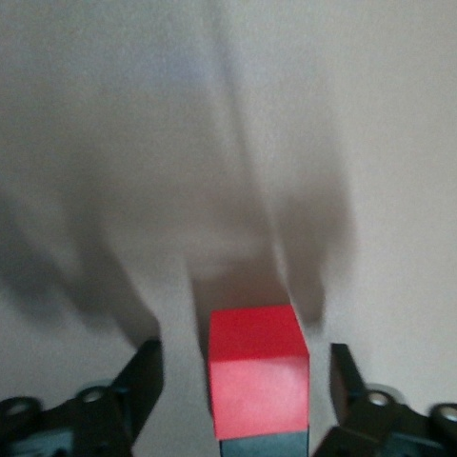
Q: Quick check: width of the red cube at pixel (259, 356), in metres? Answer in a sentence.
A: The true width of the red cube at pixel (259, 356) is 0.033 metres.
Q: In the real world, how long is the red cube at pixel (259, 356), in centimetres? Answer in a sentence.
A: Physically, the red cube at pixel (259, 356) is about 4.7 centimetres in length.
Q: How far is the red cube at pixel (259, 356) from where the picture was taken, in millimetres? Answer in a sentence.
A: Looking through the camera, the red cube at pixel (259, 356) is about 125 millimetres away.
